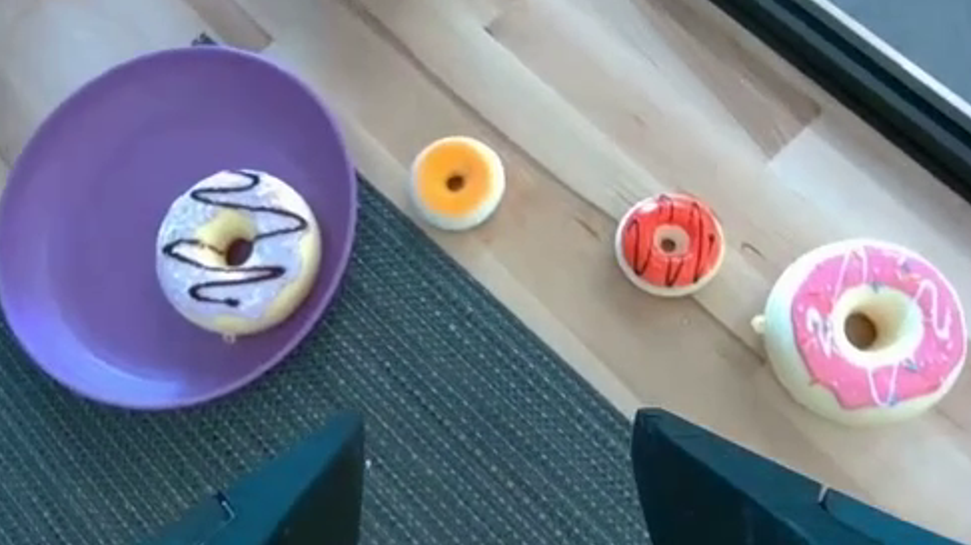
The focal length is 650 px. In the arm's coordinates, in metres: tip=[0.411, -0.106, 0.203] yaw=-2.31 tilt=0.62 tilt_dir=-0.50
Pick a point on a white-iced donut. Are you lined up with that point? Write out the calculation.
White-iced donut: at (234, 290)
Spot straight below the gripper: (547, 480)
Offset right in the image ≈ -0.143 m
Offset up in the image ≈ 0.087 m
Image right, in the arm's axes = (cos(yaw), sin(yaw)) = (cos(-2.31), sin(-2.31)) = (-0.674, -0.739)
Image up, in the arm's axes = (-sin(yaw), cos(yaw)) = (0.739, -0.674)
Move = offset right * image right + offset up * image up = -0.143 * (-0.674, -0.739) + 0.087 * (0.739, -0.674) = (0.161, 0.047) m
New position = tip + move = (0.411, -0.106) + (0.161, 0.047) = (0.572, -0.059) m
Length of the move = sqrt(0.161^2 + 0.047^2) = 0.168 m
Lined up (within 0.02 m)? 0.168 >= 0.02, so no
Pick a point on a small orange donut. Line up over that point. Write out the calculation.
Small orange donut: at (456, 174)
Spot straight below the gripper: (547, 480)
Offset right in the image ≈ -0.040 m
Offset up in the image ≈ 0.153 m
Image right, in the arm's axes = (cos(yaw), sin(yaw)) = (cos(-2.31), sin(-2.31)) = (-0.674, -0.739)
Image up, in the arm's axes = (-sin(yaw), cos(yaw)) = (0.739, -0.674)
Move = offset right * image right + offset up * image up = -0.040 * (-0.674, -0.739) + 0.153 * (0.739, -0.674) = (0.140, -0.074) m
New position = tip + move = (0.411, -0.106) + (0.140, -0.074) = (0.551, -0.180) m
Length of the move = sqrt(0.140^2 + (-0.074)^2) = 0.158 m
Lined up already (within 0.02 m)? 0.158 >= 0.02, so no
